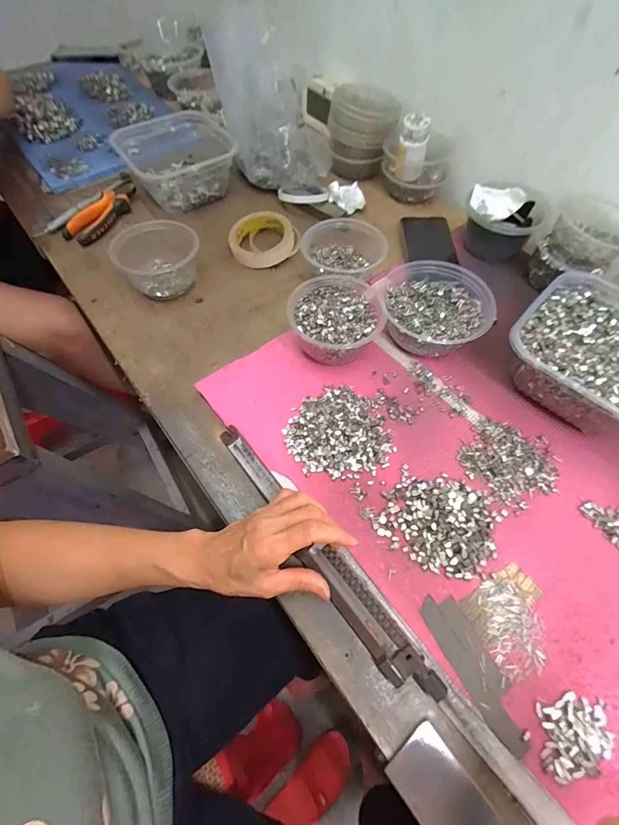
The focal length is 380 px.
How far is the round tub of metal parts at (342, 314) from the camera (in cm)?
48.1
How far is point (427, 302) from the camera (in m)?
0.458
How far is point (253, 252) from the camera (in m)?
0.580
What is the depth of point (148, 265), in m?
0.514
